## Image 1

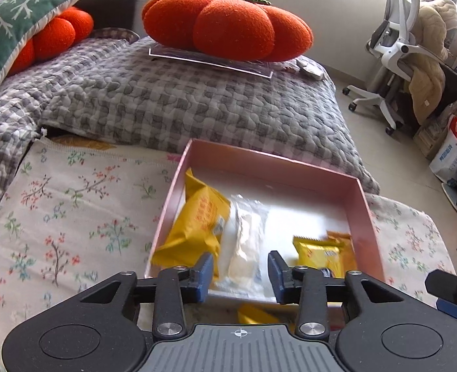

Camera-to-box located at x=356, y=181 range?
roughly 330 mm

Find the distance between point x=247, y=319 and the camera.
roughly 183 mm

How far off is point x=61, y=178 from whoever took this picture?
roughly 277 mm

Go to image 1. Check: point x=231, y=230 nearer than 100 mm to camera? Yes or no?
no

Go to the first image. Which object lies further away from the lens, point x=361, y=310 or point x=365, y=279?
point x=365, y=279

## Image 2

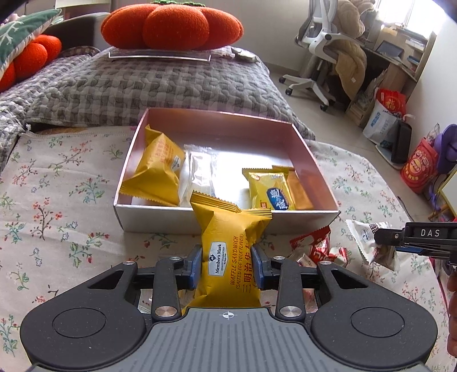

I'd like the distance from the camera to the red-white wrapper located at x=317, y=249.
roughly 215 mm

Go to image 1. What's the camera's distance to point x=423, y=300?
roughly 255 mm

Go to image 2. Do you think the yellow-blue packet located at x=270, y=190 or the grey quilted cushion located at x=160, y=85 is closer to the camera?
the yellow-blue packet

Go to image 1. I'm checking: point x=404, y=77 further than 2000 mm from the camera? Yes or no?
no

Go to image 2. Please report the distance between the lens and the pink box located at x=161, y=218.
roughly 200 mm

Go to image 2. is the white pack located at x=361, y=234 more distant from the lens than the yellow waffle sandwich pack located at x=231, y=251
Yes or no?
yes

